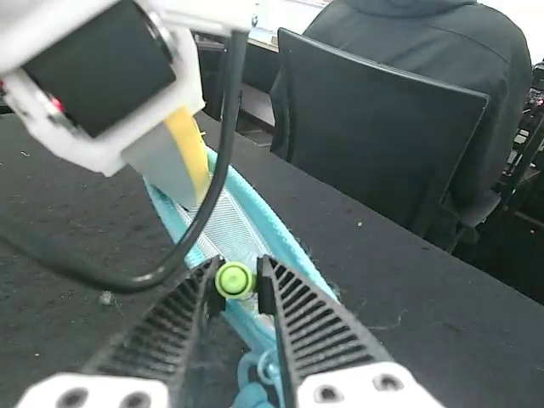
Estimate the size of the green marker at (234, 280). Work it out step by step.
Real span: about 1.3 cm
Opposite edges: (215, 280), (254, 280)
Span in the image = 254 - 215 = 39 px
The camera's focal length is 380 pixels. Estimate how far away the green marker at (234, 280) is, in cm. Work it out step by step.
Distance from the camera = focal length * real span / span in the image = 380 * 1.3 / 39 = 12.7 cm
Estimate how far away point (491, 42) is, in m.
0.62
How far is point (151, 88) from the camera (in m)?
0.10
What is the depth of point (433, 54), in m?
0.66
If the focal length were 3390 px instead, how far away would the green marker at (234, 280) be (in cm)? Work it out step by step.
Distance from the camera = focal length * real span / span in the image = 3390 * 1.3 / 39 = 113.0 cm
